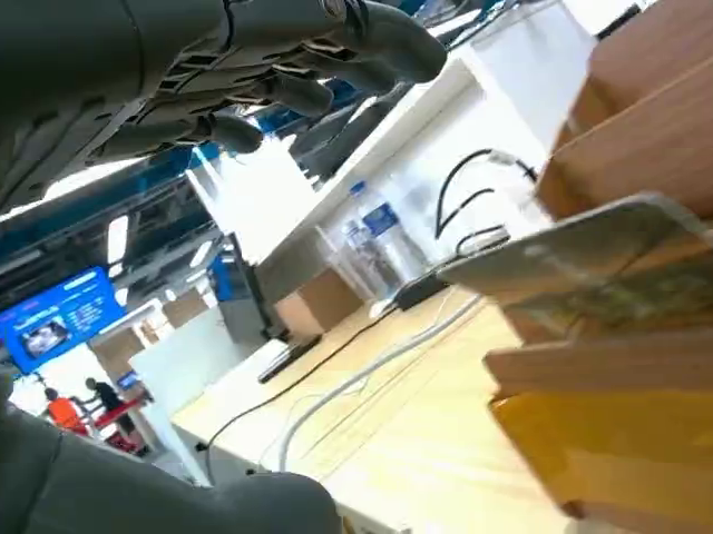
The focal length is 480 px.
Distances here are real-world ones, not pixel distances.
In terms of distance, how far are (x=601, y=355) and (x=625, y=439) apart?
0.097ft

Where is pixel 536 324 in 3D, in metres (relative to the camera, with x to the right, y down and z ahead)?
(0.051, 0.017, 0.141)

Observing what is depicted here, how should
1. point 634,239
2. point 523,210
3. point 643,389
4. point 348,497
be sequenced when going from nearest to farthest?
point 634,239 → point 643,389 → point 348,497 → point 523,210

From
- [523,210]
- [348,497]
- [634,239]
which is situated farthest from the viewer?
[523,210]

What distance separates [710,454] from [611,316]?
0.042 m

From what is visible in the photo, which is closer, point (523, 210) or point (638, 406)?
point (638, 406)

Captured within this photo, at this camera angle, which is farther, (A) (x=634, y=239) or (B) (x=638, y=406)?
(B) (x=638, y=406)

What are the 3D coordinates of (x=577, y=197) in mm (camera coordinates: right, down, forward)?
(98, -31, 219)

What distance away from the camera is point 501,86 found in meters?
0.521

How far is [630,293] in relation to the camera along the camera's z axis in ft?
0.356

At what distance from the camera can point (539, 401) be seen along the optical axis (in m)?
0.159

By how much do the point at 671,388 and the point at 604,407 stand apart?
2.3 cm

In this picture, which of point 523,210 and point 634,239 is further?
point 523,210

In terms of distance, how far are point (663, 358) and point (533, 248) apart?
0.156 feet

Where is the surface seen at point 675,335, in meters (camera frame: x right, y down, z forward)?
(0.072, 0.016, 0.113)

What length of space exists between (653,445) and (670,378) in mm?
26

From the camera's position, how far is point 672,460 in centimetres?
13.1

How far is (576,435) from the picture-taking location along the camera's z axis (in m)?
0.155

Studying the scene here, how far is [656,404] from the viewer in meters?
0.126

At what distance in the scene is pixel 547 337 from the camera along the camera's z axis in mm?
147

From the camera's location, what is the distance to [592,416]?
14.6 centimetres

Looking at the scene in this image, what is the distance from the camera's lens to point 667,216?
8.2 centimetres

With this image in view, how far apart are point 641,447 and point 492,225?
0.629m
